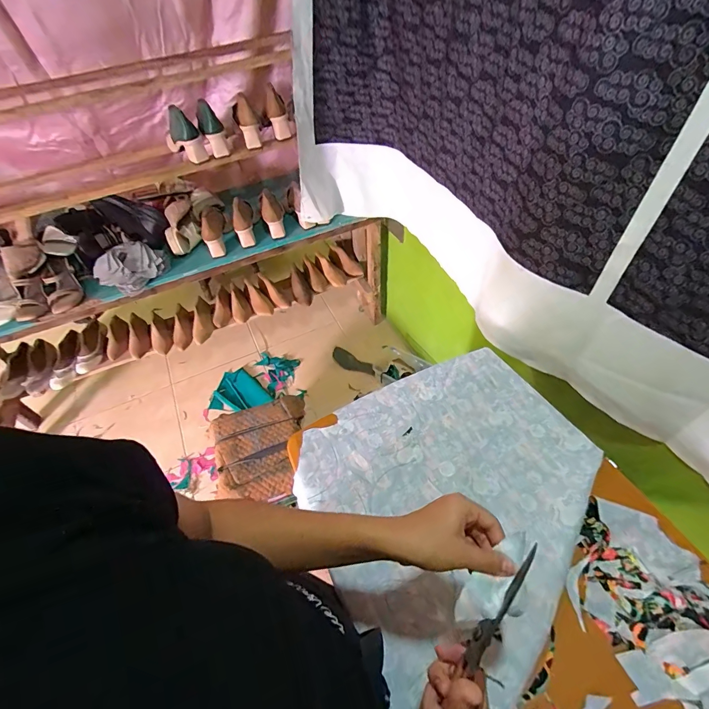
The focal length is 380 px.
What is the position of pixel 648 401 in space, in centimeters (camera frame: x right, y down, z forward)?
(55.3, 8.9, 70.7)

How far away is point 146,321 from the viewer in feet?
5.34

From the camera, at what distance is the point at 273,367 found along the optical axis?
5.667 feet

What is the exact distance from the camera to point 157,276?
1.19 metres

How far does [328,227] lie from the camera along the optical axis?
1292mm

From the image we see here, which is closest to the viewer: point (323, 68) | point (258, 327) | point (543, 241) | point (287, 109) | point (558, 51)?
point (558, 51)

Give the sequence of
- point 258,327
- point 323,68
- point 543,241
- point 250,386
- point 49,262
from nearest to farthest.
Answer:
point 543,241, point 323,68, point 49,262, point 250,386, point 258,327

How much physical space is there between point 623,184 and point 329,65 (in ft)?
2.82

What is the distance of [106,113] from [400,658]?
151.9 cm

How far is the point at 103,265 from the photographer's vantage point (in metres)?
1.17

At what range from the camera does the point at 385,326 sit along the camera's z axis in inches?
72.02

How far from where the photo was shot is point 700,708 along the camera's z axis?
44.6 centimetres

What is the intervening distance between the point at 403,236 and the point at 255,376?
0.88 meters

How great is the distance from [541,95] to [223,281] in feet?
5.66

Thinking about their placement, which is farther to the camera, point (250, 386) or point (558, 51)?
point (250, 386)

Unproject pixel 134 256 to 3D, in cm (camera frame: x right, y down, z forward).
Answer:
(-69.5, -31.0, 118.4)

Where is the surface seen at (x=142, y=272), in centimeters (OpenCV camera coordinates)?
(-66.2, -25.8, 117.3)

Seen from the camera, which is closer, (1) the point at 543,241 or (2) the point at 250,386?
(1) the point at 543,241

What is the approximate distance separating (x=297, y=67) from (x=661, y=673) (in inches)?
55.02

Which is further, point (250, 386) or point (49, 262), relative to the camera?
point (250, 386)

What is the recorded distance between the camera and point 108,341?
159.7 centimetres

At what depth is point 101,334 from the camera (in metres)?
1.60

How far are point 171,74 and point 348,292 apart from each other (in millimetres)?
1084
